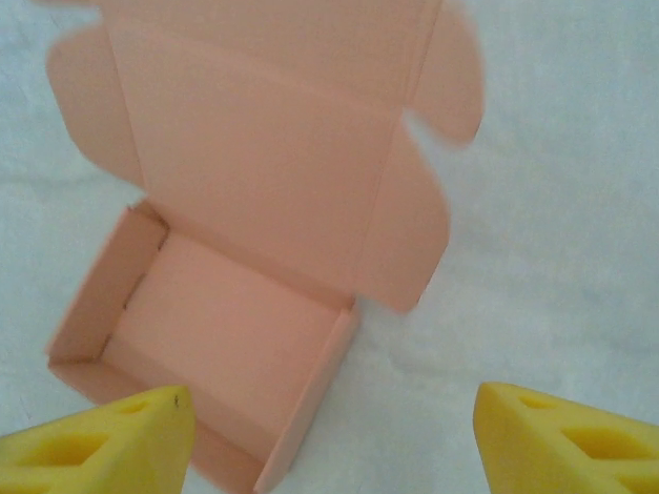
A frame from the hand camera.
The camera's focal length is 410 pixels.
I want the depth gap: how far behind the lid at [259, 155] is the spot at pixel [247, 270]? A rough figure will do. Tell me briefly. Answer: Approximately 0.09 meters.
I'm wondering how far the lid at [259, 155] is from the spot at pixel [247, 270]. A rough figure will do. Tell me briefly. Answer: Around 0.11 meters.
Compute the depth of the spot at pixel [225, 76] in camera coordinates. A rough figure will do. Answer in a sentence. Answer: I'd estimate 0.17 meters.
